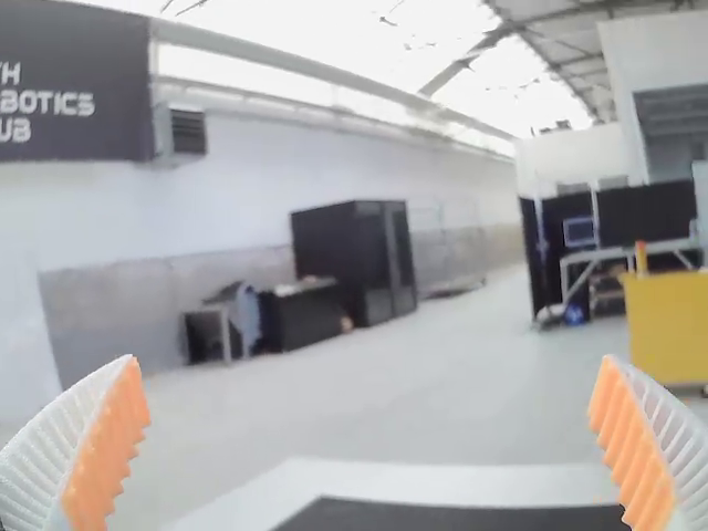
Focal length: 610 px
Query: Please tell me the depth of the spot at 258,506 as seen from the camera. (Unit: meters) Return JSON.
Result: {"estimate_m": 1.259}
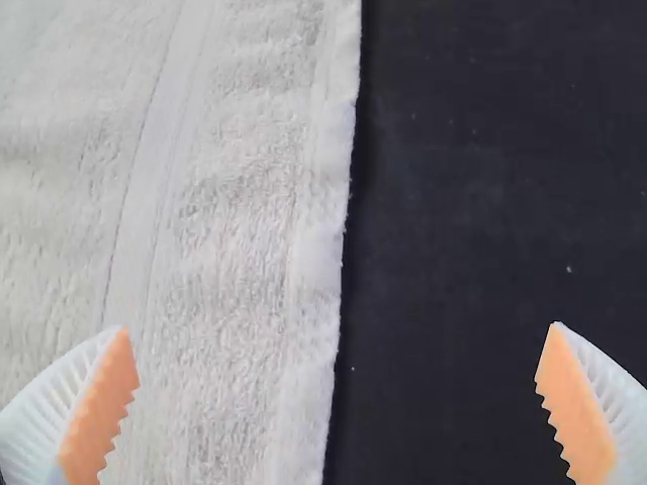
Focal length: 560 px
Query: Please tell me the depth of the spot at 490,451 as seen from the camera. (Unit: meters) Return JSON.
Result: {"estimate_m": 0.173}
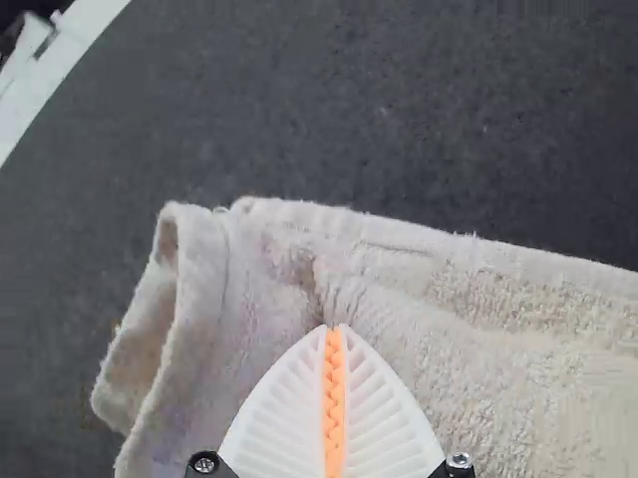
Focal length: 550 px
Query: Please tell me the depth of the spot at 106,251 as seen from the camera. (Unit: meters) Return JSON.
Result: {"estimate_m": 0.279}
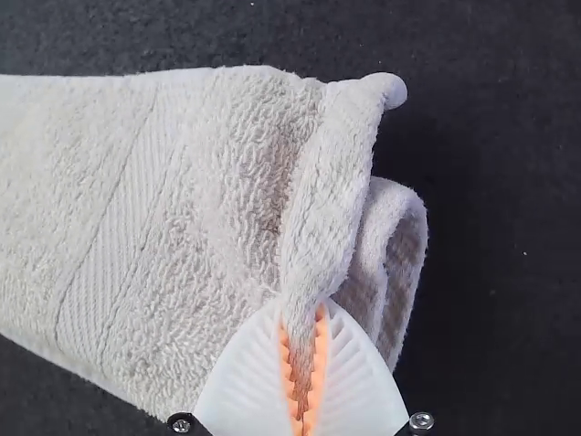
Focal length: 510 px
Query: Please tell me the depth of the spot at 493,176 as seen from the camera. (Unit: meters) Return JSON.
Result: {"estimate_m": 0.133}
